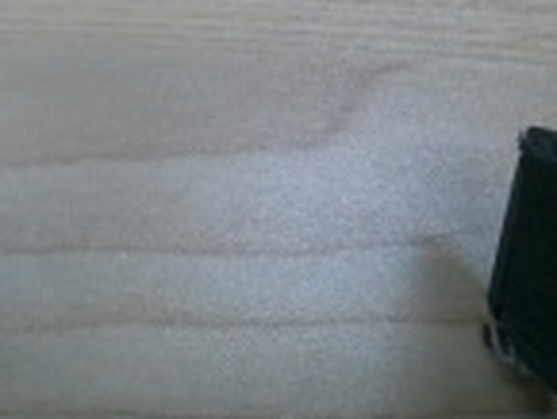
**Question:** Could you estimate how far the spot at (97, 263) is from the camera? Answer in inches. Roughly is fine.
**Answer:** 4 in

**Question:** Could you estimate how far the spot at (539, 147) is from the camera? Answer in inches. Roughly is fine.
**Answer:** 4 in

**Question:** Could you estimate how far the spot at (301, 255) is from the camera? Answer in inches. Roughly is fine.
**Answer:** 4 in

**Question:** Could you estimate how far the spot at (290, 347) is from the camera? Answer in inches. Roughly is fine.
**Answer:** 4 in

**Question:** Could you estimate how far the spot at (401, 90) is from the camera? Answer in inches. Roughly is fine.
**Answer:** 5 in

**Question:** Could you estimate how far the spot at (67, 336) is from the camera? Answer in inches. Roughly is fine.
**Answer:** 4 in

